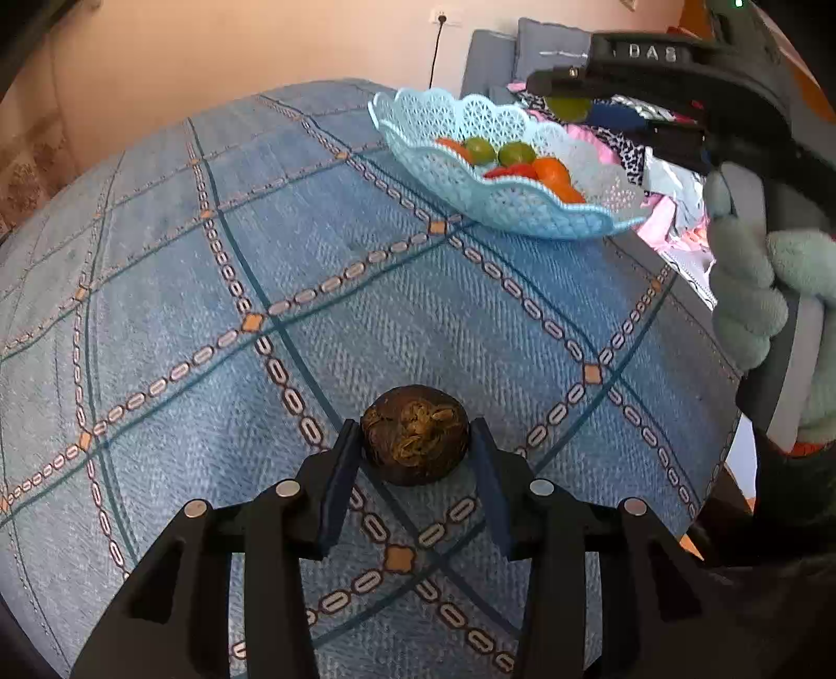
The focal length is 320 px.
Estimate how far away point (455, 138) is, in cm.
25.1
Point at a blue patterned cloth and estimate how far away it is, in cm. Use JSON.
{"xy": [233, 283], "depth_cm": 16.1}
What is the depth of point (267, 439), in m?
0.119
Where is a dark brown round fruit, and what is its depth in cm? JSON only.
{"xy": [413, 428], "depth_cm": 10.3}
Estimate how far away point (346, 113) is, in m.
0.303
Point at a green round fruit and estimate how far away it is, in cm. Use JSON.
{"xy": [515, 152], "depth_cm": 23.2}
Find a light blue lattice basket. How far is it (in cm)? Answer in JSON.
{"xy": [413, 118], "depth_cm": 22.4}
